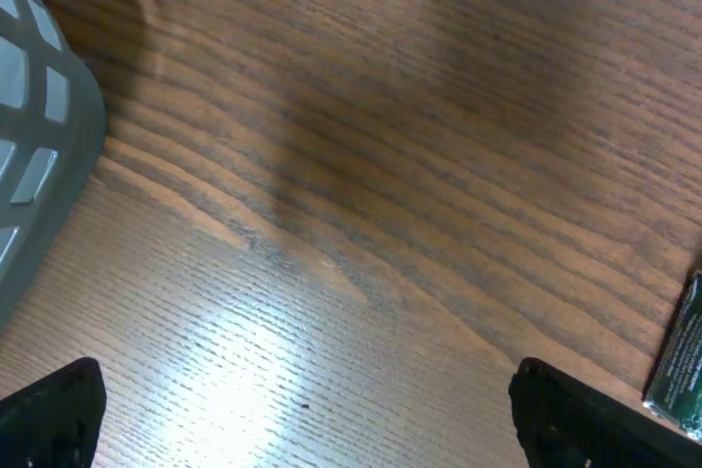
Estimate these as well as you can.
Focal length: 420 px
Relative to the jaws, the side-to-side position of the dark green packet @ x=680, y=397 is 15.5 centimeters to the right.
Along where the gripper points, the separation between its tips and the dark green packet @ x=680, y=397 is 5.5 centimeters.
